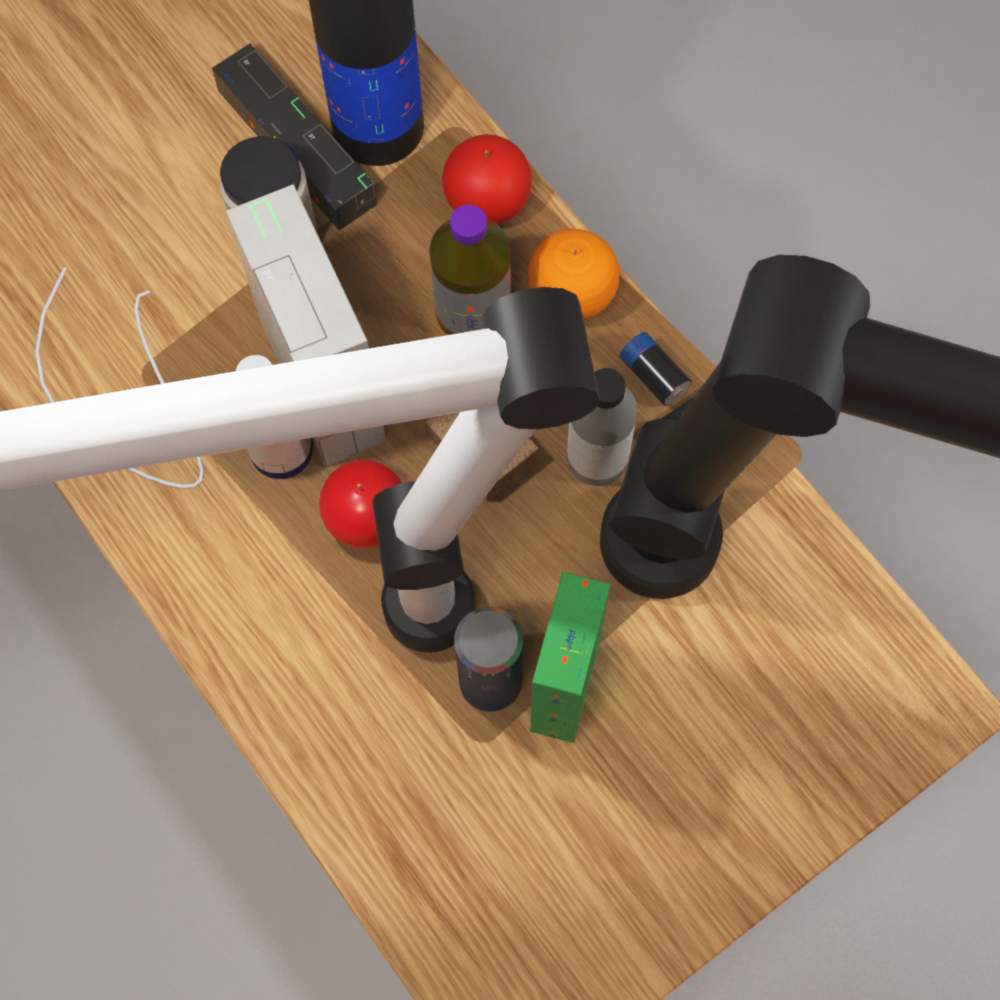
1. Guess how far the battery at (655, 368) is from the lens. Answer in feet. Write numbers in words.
Five feet
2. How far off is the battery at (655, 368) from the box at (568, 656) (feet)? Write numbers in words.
One foot
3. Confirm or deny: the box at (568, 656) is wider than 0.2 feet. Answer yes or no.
No
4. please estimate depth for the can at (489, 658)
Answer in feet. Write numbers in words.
Four feet
